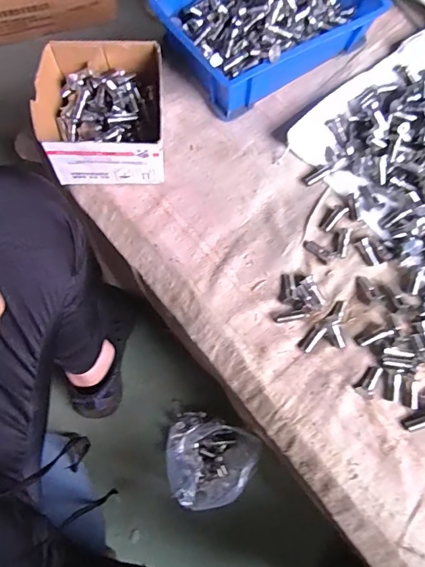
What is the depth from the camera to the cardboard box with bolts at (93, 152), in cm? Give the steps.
Edge pixels: (96, 41), (96, 184)
True size parallel to the image plane ≈ 17.4 cm
Size in the image = 184 − 41 = 143 px
Focal length ≈ 450 px
Distance = focal length × true size ÷ size in the image = 450 × 17.4 ÷ 143 = 54.8 cm
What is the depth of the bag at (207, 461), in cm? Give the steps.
Edge pixels: (199, 411), (199, 511)
True size parallel to the image plane ≈ 14.9 cm
Size in the image = 511 − 411 = 100 px
Distance = focal length × true size ÷ size in the image = 450 × 14.9 ÷ 100 = 67.0 cm
